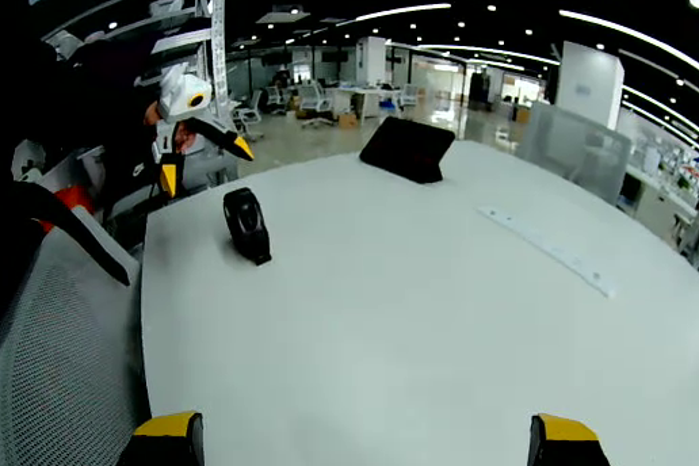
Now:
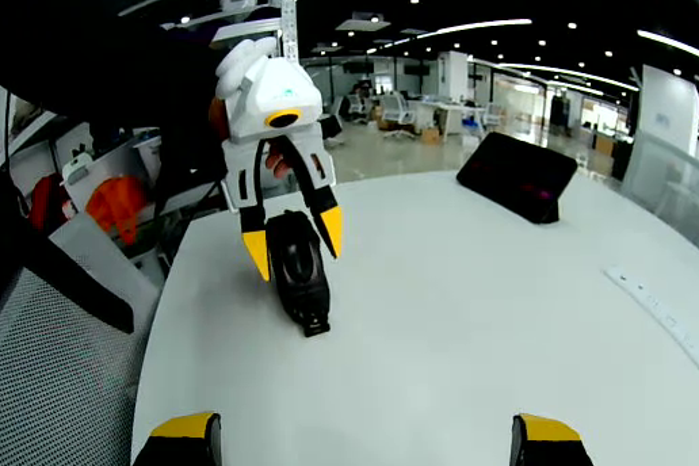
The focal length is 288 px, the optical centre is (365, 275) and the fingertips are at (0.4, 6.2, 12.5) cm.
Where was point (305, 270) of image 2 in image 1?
[253, 221]
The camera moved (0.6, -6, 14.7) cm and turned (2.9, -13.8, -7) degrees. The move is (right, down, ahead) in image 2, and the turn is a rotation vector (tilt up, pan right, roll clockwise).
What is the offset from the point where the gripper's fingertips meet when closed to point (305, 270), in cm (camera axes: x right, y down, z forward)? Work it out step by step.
In image 1: (253, 221)
Lens distortion: too large to triangulate
Estimated depth ≈ 24.2 cm
Right of the camera = (x - centre x) × depth / focal length = (305 - 365) × 24.2 / 288 = -5.0 cm
Down from the camera = (y - centre y) × depth / focal length = (270 - 275) × 24.2 / 288 = -0.4 cm
Offset = (right, down, depth) - fingertips = (-5.0, -0.4, 24.2) - (0.4, 6.2, 12.5) = (-5.4, -6.6, 11.7) cm
If I closed now, would that point be between the fingertips? no
